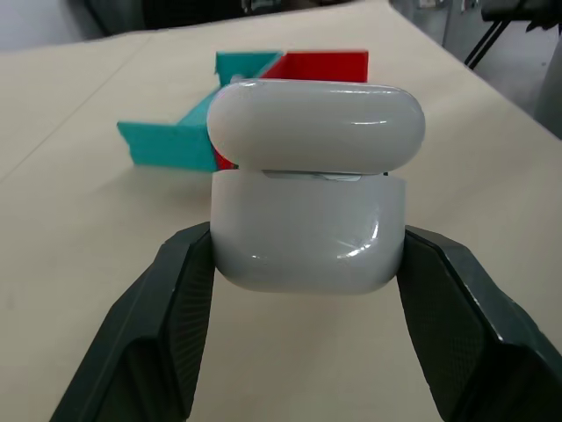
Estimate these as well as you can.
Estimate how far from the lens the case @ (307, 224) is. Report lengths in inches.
3.3 inches
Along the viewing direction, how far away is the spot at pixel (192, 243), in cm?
8.1 centimeters
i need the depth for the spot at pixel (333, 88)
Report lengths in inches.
3.2 inches
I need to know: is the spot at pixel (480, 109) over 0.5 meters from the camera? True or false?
false
